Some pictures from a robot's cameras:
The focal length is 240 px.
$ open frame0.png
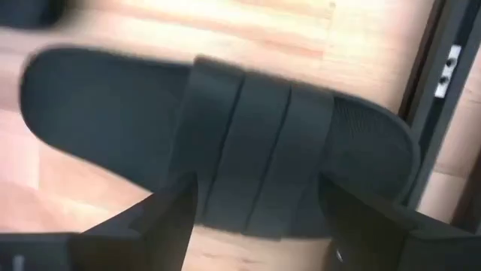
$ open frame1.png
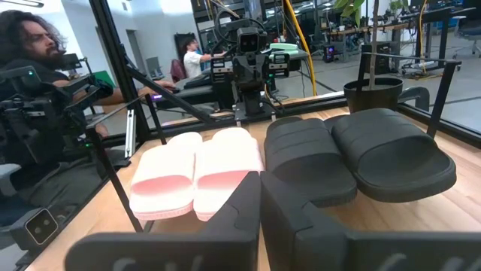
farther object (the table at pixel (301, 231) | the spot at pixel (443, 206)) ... spot at pixel (443, 206)
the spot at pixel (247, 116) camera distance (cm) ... 74.2
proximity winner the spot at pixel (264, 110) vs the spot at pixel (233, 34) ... spot at pixel (233, 34)
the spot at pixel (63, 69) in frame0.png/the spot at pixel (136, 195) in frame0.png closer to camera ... spot at pixel (63, 69) in frame0.png
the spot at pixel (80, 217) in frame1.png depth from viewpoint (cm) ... 43.2
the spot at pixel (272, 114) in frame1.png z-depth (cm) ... 73.2
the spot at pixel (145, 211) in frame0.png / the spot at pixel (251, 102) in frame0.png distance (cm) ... 9.0
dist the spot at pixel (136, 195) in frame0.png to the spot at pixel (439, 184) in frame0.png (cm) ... 22.3
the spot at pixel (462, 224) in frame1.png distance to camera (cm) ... 27.5
